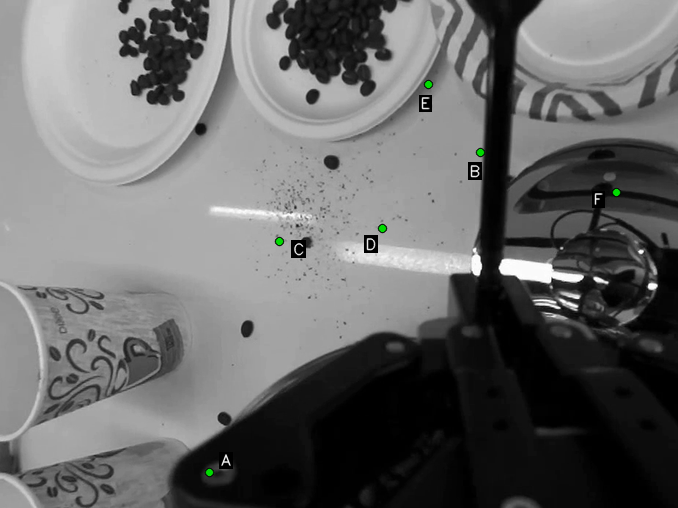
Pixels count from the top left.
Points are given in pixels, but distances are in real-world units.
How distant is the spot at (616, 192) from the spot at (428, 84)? about 11.8 cm
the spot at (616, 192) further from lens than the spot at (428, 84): no
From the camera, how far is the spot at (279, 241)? about 34.9 cm
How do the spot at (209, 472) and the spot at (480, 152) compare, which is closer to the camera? the spot at (209, 472)
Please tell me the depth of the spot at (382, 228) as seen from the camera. about 31.2 cm
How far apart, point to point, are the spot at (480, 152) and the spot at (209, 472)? about 23.6 cm
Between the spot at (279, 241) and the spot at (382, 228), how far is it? about 7.3 cm
